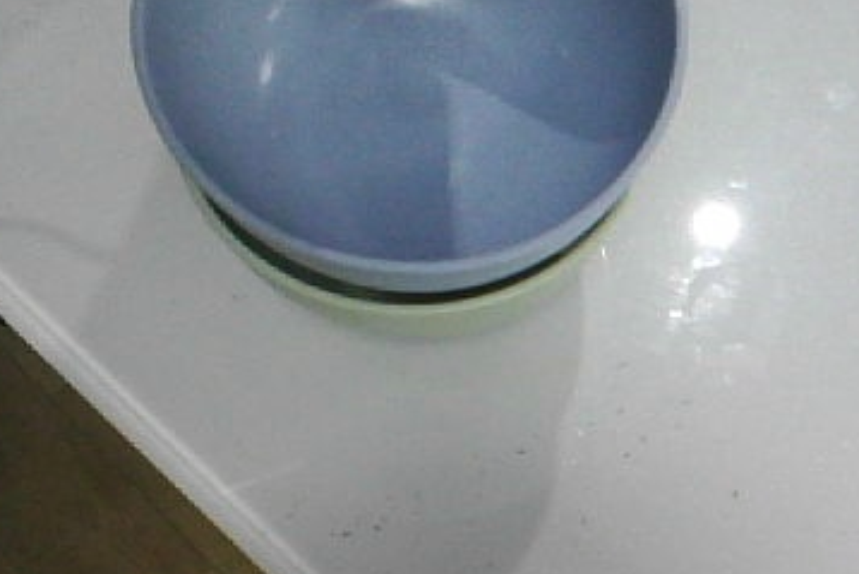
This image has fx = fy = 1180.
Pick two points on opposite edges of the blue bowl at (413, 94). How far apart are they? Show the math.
Real size ~ 13.7 cm
Edge pixels: (137, 66), (677, 66)
Size in pixels = 677 - 137 = 540 px
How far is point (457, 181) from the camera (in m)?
0.371
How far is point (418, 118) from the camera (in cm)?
37.4
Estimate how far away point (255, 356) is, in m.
0.366
